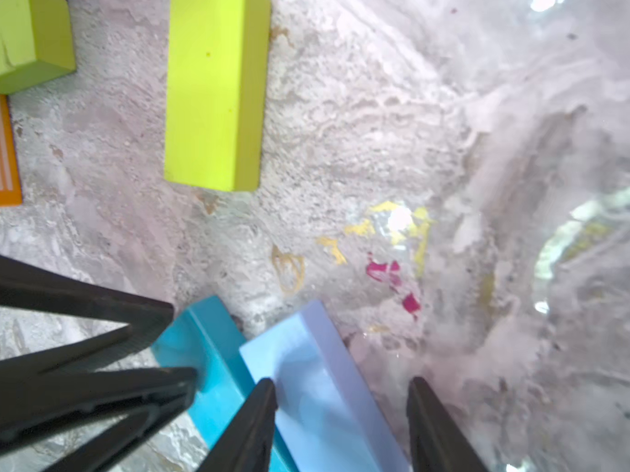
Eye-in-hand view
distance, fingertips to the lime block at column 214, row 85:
10 centimetres.
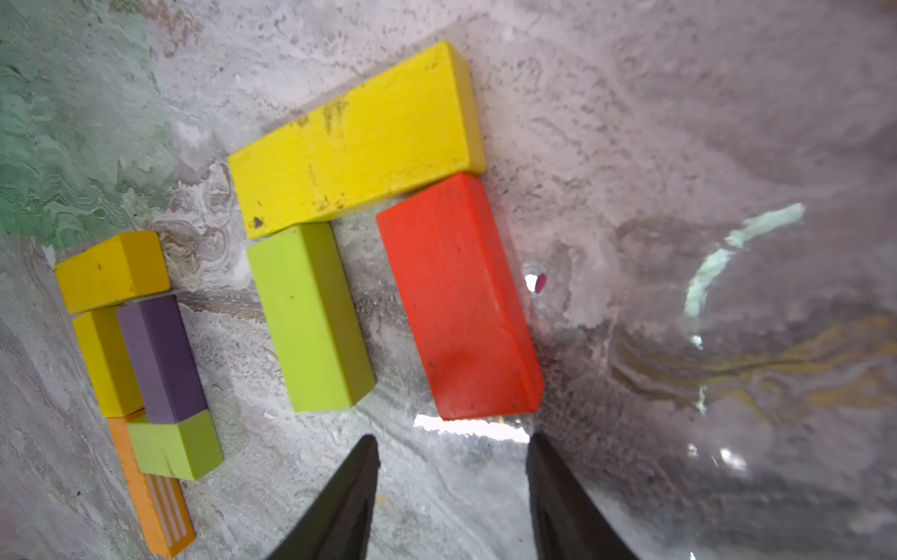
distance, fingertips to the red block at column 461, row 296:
5 centimetres.
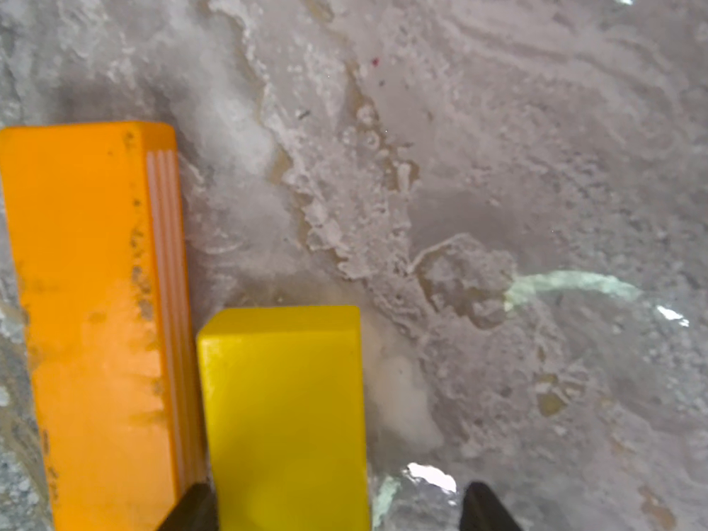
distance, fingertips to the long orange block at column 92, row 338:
6 centimetres.
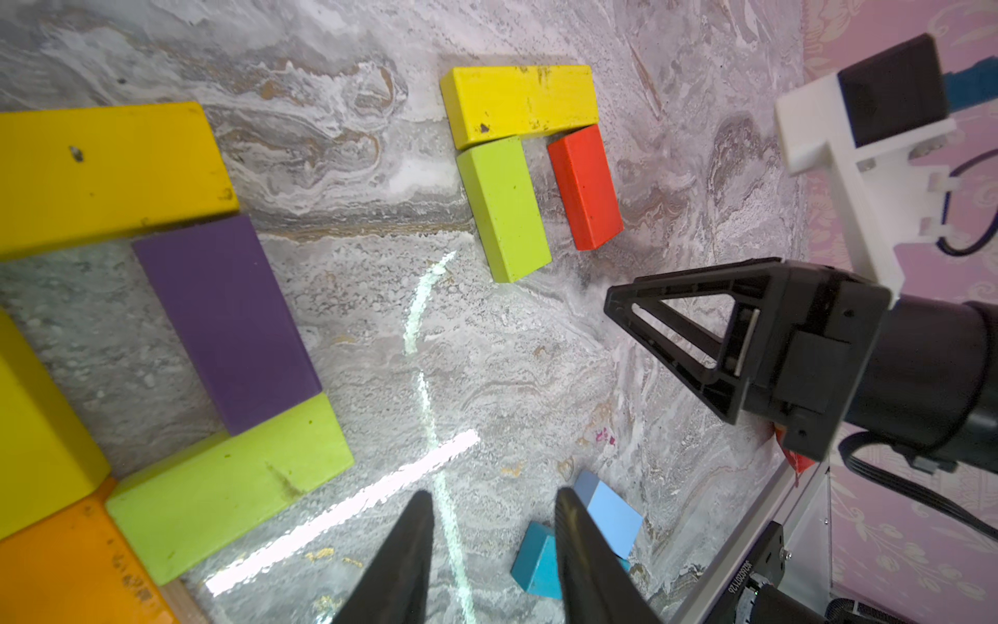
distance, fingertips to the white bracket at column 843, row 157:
18 centimetres.
